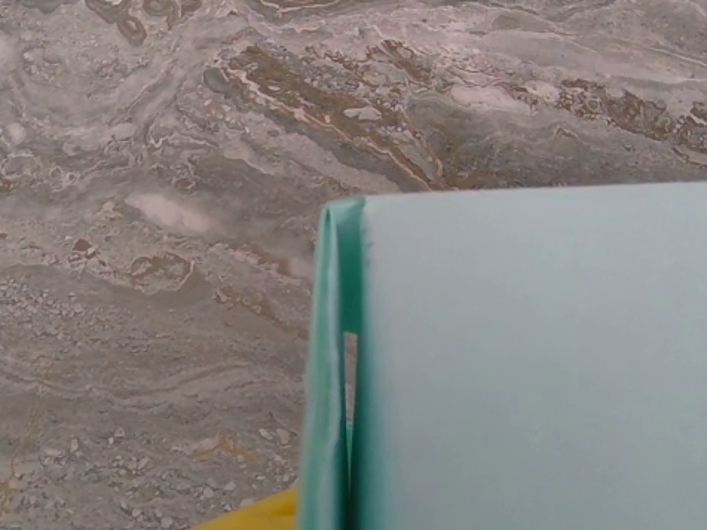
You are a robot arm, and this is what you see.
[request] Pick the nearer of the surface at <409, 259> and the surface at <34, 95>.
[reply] the surface at <409, 259>
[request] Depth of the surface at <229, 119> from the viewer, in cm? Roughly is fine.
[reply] 25 centimetres
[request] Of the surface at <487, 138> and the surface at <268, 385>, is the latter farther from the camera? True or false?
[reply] false
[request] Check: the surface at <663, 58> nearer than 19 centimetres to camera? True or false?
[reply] false
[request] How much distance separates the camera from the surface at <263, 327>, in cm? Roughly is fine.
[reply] 21 centimetres
